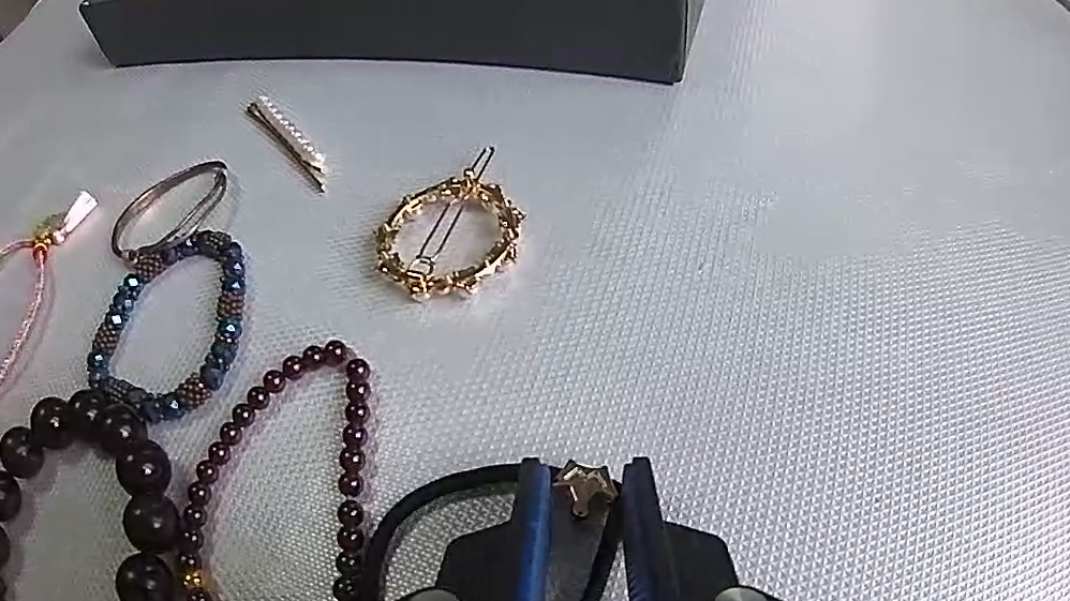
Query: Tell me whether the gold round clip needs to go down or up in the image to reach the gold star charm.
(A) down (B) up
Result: A
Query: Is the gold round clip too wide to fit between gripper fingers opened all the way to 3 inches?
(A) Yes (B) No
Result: B
